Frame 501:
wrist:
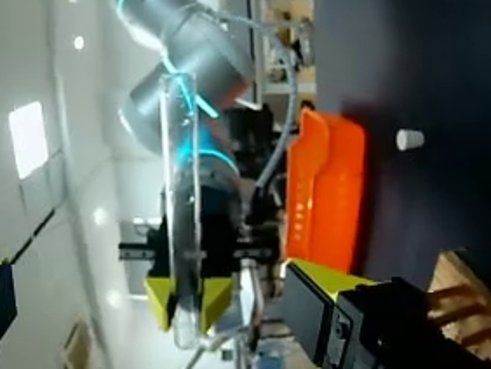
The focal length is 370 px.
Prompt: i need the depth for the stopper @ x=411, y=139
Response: 0.38 metres.

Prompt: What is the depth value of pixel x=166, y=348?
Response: 5.43 metres.

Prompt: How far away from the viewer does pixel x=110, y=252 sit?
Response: 5.24 metres.

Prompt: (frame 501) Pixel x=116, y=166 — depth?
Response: 5.43 metres.

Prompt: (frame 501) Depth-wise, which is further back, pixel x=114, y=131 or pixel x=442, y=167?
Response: Pixel x=114, y=131.

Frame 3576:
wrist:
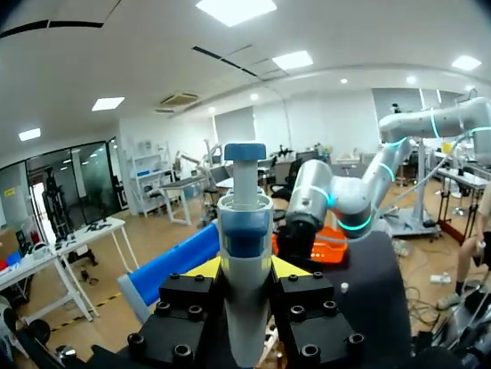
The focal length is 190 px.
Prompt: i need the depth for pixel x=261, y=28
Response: 1.69 metres.

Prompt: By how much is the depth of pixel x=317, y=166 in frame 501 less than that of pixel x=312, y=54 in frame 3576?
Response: 1.76 metres.

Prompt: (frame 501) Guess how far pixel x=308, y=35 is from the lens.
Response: 2.23 metres.

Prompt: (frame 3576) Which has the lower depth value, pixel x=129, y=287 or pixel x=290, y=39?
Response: Pixel x=129, y=287.

